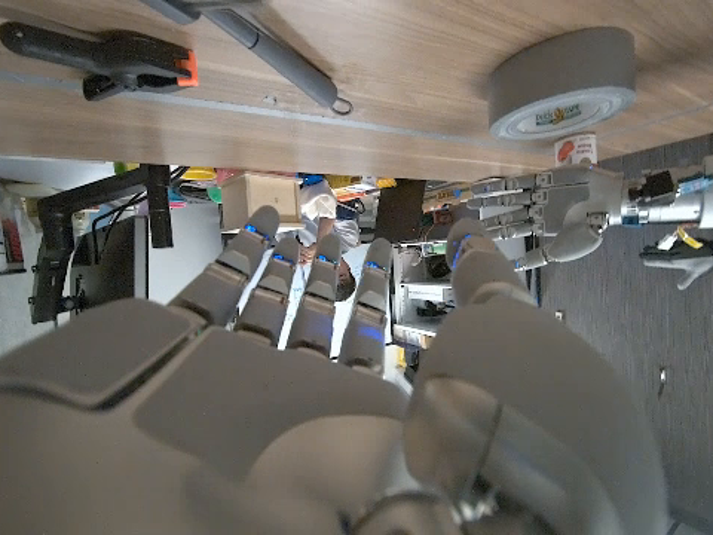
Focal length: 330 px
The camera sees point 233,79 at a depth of 1.1 ft.
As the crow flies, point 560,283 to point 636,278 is 1.4 ft.
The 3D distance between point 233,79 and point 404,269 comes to 7.6 ft.
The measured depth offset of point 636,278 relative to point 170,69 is 5.2 ft.
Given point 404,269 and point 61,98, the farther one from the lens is point 404,269.
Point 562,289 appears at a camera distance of 7.3 ft.
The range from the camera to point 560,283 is 7.4 ft.
